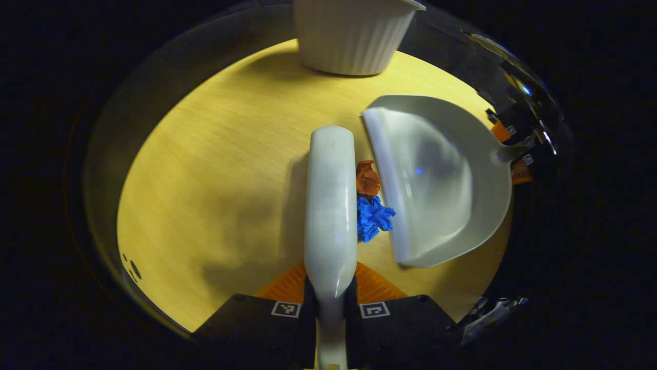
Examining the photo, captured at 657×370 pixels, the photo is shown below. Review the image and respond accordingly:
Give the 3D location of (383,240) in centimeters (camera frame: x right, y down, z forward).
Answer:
(5.7, 6.2, 15.5)

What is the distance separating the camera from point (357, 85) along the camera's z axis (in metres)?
0.202

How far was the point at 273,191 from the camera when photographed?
15.7 cm

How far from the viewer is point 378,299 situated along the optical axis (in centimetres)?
7.4

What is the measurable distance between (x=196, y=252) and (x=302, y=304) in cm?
15.6

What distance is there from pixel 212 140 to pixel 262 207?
13.0 cm

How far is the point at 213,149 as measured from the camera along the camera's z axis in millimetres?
166

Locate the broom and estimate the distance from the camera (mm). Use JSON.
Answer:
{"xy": [331, 205], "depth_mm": 113}

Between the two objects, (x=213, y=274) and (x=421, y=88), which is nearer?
(x=213, y=274)

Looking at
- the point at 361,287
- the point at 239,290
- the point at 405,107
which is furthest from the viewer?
the point at 405,107

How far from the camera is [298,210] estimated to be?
15.5 centimetres

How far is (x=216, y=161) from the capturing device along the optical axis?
16.2 centimetres

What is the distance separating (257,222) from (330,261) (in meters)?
0.088

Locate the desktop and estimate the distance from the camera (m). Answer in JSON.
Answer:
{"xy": [215, 169], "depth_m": 0.159}

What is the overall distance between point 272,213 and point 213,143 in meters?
0.134

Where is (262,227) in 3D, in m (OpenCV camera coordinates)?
(-0.065, 0.044, 0.148)

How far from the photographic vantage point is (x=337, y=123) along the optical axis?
181 millimetres

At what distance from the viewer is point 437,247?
0.150 m

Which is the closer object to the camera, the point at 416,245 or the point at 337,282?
the point at 337,282
